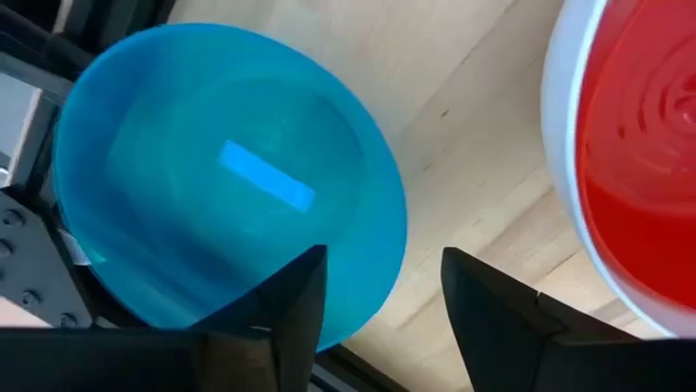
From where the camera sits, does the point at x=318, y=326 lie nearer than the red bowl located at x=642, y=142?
Yes
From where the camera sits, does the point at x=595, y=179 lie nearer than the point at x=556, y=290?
Yes
